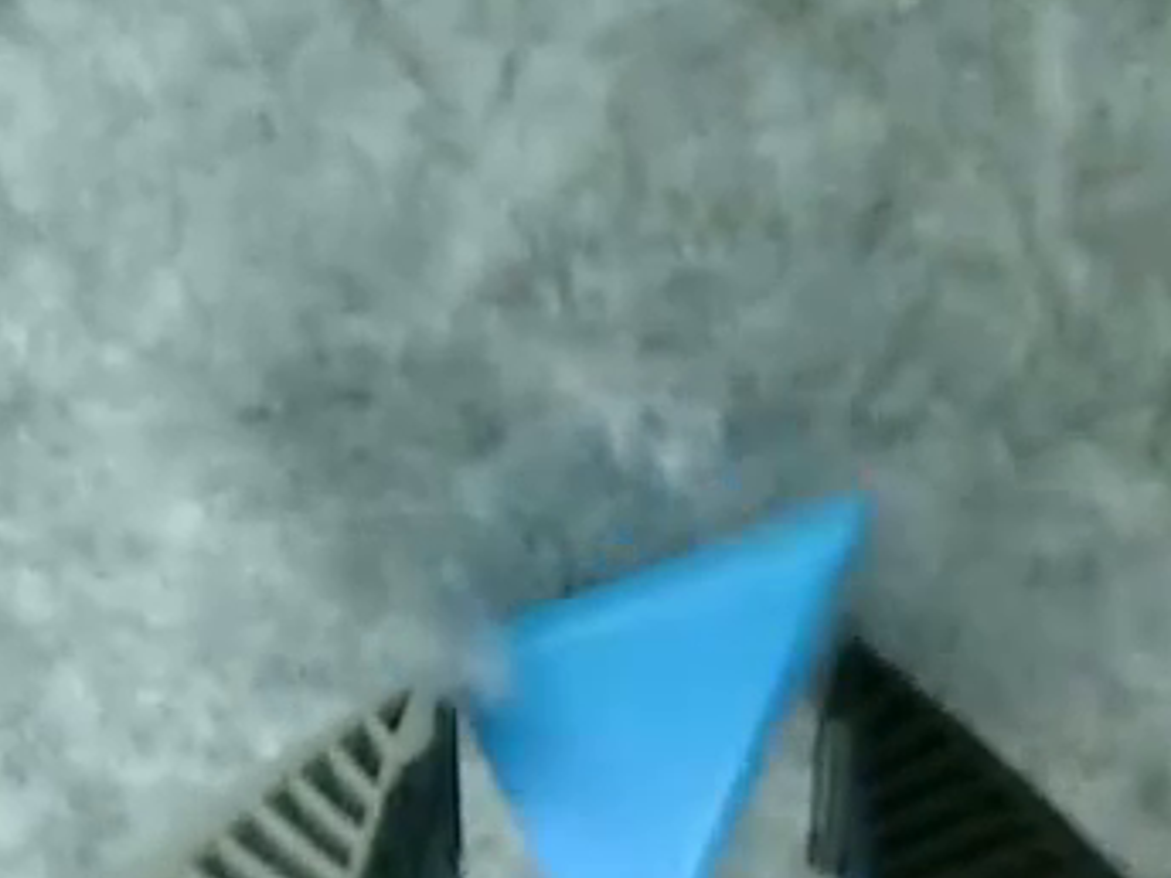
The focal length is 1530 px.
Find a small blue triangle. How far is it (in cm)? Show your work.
Location: (651, 685)
Edges: (506, 656), (754, 770)
Apparent size = √((754 − 506)² + (770 − 656)²) = 273 px
Physical size ≈ 2.0 cm
Depth = focal length × physical size ÷ apparent size = 1530 × 2.0 ÷ 273 = 11.2 cm
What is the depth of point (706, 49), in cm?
10.2
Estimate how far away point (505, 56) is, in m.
0.103
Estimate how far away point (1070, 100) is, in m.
0.103
